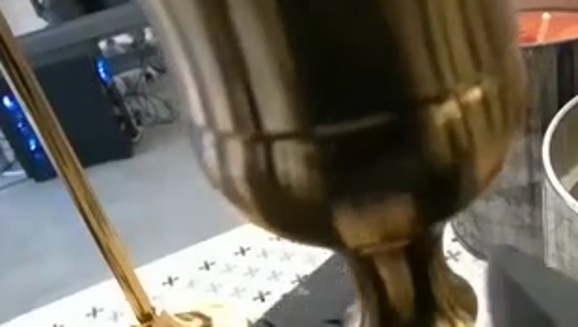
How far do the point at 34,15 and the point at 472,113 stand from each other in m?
3.435

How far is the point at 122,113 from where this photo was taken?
2.843 meters

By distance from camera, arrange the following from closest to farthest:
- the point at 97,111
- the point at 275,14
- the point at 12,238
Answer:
the point at 275,14 → the point at 12,238 → the point at 97,111

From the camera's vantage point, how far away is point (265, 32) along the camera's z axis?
0.065 m

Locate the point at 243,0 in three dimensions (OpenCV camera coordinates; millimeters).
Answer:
(-5, -17, 64)

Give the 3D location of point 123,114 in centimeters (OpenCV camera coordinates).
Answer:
(-73.3, -21.8, 286.2)

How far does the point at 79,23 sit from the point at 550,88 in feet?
9.280

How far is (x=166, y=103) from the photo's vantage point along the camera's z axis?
3.098 metres

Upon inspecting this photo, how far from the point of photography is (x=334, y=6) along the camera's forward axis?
63 mm

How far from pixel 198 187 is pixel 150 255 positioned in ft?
1.302

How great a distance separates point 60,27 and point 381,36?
292.1cm

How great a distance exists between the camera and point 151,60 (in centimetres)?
311.0

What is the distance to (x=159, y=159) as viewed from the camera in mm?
2740

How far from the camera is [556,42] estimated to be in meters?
0.162

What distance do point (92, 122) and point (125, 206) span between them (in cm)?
50.2

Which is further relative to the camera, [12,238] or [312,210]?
[12,238]

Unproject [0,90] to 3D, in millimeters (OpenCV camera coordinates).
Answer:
(-1183, -301, 2693)

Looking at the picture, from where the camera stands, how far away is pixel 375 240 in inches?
2.94

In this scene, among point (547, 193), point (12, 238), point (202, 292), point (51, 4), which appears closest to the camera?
point (547, 193)

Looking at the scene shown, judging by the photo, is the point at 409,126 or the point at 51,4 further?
the point at 51,4

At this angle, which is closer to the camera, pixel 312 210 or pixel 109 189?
pixel 312 210

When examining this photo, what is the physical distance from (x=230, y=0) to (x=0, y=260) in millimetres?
2544

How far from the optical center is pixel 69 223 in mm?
2455
